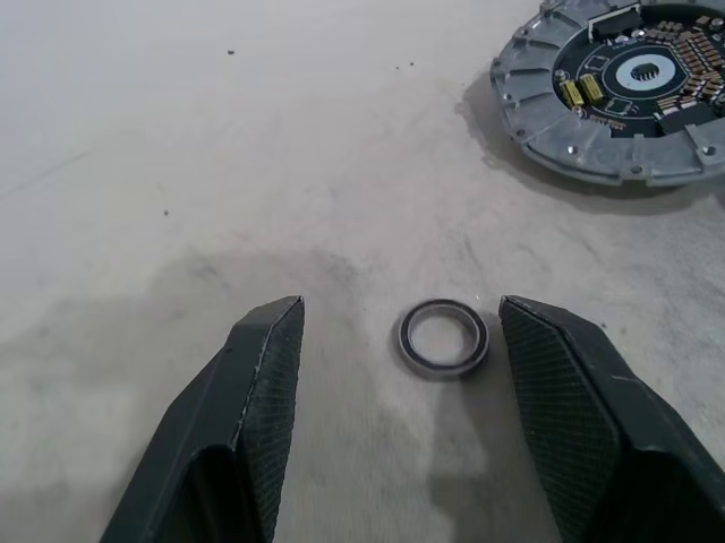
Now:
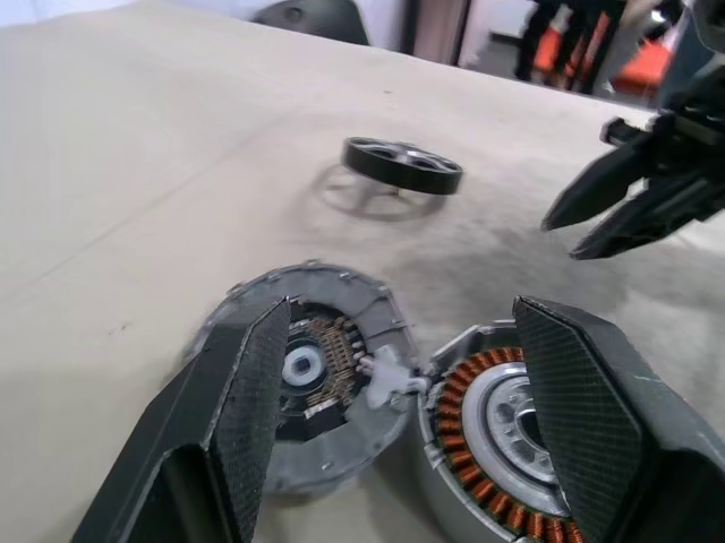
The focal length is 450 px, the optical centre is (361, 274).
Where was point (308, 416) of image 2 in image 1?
[661, 117]
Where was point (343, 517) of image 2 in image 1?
[708, 232]
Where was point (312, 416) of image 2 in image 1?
[667, 116]
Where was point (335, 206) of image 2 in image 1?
out of view
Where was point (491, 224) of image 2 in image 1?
out of view
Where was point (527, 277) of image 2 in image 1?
out of view
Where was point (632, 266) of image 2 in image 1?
out of view
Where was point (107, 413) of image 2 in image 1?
[404, 126]
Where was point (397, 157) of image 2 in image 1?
out of view
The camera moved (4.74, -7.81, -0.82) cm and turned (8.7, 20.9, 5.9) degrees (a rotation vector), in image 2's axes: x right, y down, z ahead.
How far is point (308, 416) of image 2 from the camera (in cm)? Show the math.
Same point in image 1: (661, 117)
Lens distortion: small
Corrected for the turn = (661, 117) rotated by (-8.7, -20.9, -5.9) degrees = (446, 190)
Shift in y = 190 - 416 = -226 px
Pixels from centre = 190 - 274 = -84 px
Depth = (focal length * move down - pixels from centre * move ahead) / shift = (450 * (-7.81) - (-84) * (-0.82)) / (-226) = (-3514.5 - 68.88) / (-226) = -3583.38 / (-226) = 15.9 cm
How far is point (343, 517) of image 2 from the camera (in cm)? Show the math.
Same point in image 1: (708, 232)
Lens distortion: small
Corrected for the turn = (708, 232) rotated by (-8.7, -20.9, -5.9) degrees = (493, 281)
Shift in y = 281 - 517 = -236 px
Pixels from centre = 281 - 274 = 7 px
Depth = (focal length * move down - pixels from centre * move ahead) / shift = (450 * (-7.81) - 7 * (-0.82)) / (-236) = (-3514.5 - (-5.74)) / (-236) = -3508.76 / (-236) = 14.9 cm
